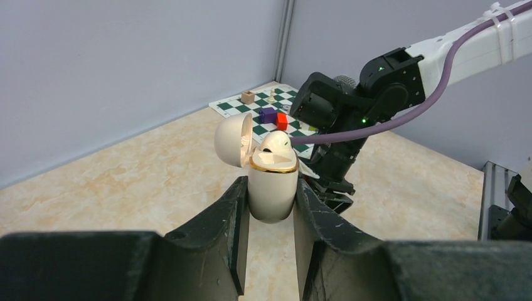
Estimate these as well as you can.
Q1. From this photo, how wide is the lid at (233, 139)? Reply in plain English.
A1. I'd estimate 0.7 inches.

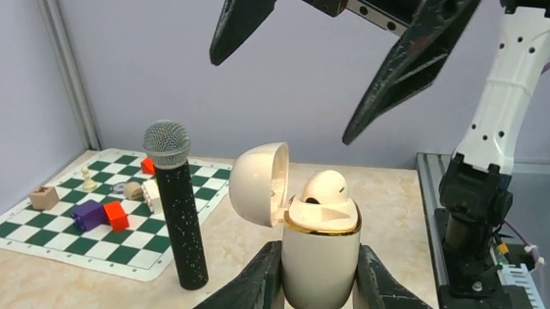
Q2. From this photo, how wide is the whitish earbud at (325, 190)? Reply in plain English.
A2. I'd estimate 0.5 inches.

